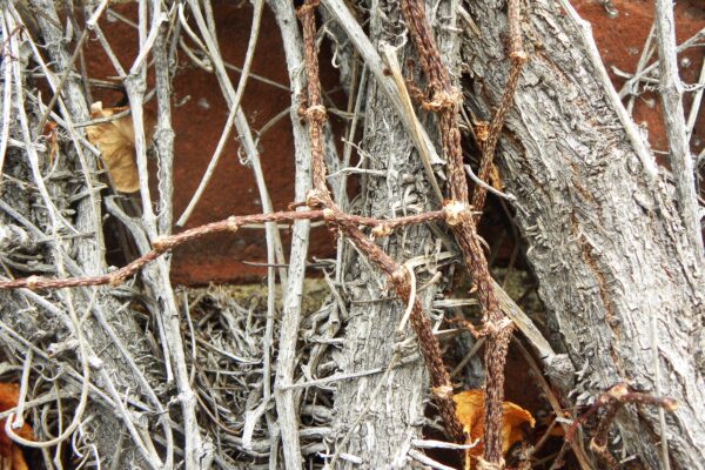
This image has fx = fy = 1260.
**Question:** How far is the dried leaf at (118, 145) from where the picture was taken?
(A) 494 millimeters (B) 269 millimeters (C) 908 millimeters (D) 147 millimeters
**Answer:** (A) 494 millimeters

**Question:** Report the depth value at the knot on vine at (444, 100).
(A) 307 millimeters (B) 441 millimeters (C) 912 millimeters (D) 634 millimeters
**Answer:** (B) 441 millimeters

**Question:** Length of the straight line joining the knot on vine at (444, 100) and the dried leaf at (118, 145)?
(A) 194 millimeters (B) 136 millimeters
**Answer:** (B) 136 millimeters

**Question:** Tell me the distance from the camera to the spot at pixel (515, 107).
(A) 764 millimeters (B) 154 millimeters (C) 448 millimeters (D) 263 millimeters
**Answer:** (C) 448 millimeters

